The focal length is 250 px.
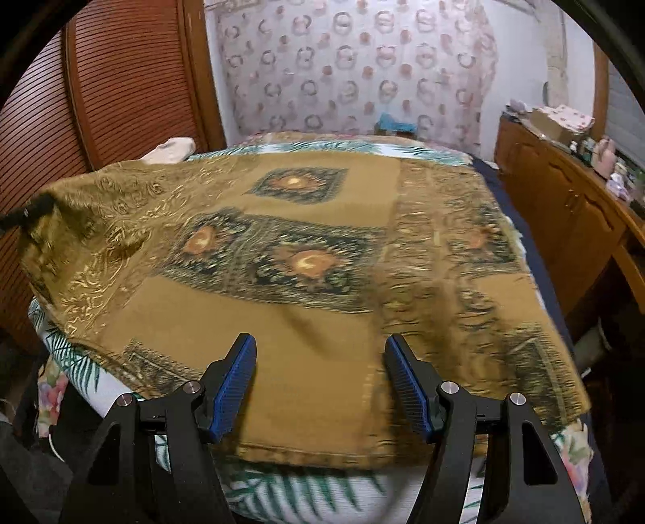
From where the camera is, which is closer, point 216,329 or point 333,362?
point 333,362

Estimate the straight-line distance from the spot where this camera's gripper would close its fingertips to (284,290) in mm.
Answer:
41

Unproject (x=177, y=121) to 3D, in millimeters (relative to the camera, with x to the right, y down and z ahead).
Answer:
(-730, -778, 948)

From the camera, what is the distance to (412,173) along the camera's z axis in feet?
0.851

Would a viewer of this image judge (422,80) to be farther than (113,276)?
Yes

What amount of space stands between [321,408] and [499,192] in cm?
112.6

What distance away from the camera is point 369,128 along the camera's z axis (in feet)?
5.774

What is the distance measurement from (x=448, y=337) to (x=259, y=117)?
2343 millimetres

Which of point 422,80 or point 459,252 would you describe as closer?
point 459,252

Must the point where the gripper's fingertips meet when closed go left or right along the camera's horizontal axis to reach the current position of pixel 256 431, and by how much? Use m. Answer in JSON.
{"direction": "left", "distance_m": 0.030}

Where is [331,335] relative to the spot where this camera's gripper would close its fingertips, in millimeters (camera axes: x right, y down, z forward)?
(5, -5, -3)

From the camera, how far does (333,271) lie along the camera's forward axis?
0.513 ft

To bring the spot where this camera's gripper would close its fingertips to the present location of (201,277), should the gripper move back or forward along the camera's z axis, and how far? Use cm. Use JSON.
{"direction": "forward", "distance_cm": 4.4}

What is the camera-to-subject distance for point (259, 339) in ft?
0.428

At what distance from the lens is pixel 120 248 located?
219 mm

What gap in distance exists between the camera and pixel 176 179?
321mm

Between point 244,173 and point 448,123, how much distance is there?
6.385ft

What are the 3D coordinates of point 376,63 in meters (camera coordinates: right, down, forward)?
(0.430, -1.599, 1.358)

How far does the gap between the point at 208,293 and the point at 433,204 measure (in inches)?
7.91

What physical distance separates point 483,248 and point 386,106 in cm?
198.2

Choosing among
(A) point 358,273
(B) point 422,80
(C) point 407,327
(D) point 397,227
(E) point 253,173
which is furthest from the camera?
(B) point 422,80

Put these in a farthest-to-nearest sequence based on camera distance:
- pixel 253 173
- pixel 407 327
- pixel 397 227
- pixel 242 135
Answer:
1. pixel 242 135
2. pixel 253 173
3. pixel 397 227
4. pixel 407 327

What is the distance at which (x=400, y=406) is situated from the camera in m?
0.096

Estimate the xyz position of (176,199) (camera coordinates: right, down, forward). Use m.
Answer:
(-0.189, -0.097, 0.278)

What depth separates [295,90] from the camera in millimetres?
1638

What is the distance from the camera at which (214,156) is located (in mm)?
370

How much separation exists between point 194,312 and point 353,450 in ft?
0.420
